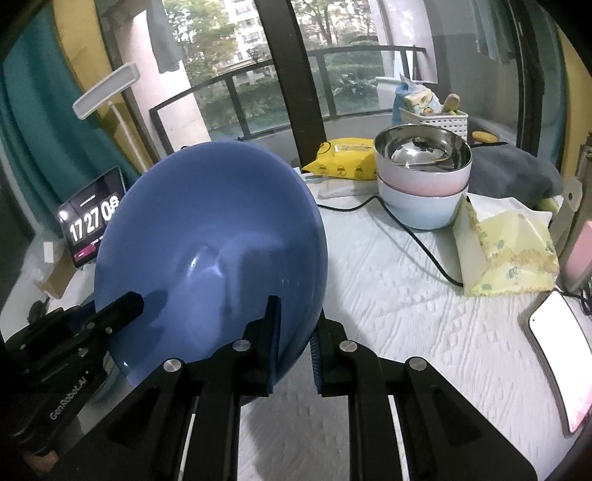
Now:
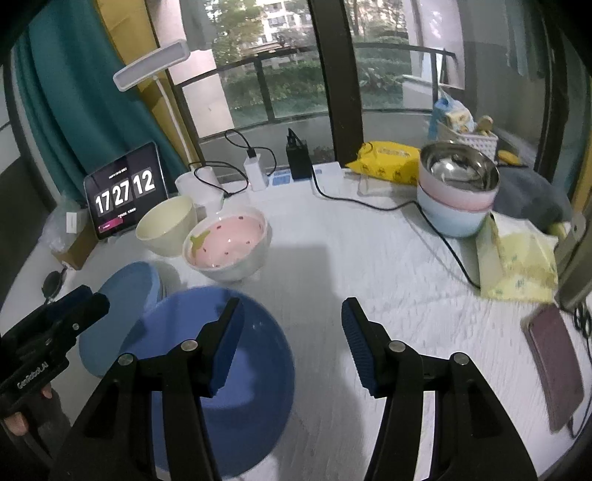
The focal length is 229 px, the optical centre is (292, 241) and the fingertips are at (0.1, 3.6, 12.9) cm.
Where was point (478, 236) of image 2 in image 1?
[455, 225]
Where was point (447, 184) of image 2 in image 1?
[409, 170]
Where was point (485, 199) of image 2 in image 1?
[456, 180]
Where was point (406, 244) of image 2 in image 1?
[371, 245]
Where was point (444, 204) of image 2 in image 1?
[408, 193]
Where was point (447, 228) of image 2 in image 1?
[416, 220]
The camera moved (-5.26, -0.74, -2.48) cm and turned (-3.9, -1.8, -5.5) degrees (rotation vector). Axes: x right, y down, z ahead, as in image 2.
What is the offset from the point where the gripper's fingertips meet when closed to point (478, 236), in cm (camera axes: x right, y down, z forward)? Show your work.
Match in image 1: (455, 225)
Lens distortion: too large to triangulate
Depth: about 22.4 cm
Right of the camera: about 24.2 cm
Down from the camera: about -0.6 cm
Offset = (right, down, depth) - fingertips = (24.2, -0.6, 22.4) - (0.1, 3.6, 12.9) = (24.1, -4.2, 9.5) cm
Between the fingers? no
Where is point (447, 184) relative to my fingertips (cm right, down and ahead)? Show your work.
Match in image 1: (409, 170)
Lens distortion: too large to triangulate
Depth: about 20.6 cm
Right of the camera: about 17.1 cm
Down from the camera: about -6.3 cm
Offset = (right, down, depth) - fingertips = (17.1, -6.3, 20.6) - (0.1, 3.6, 12.9) = (17.0, -9.9, 7.7) cm
Between the fingers? no
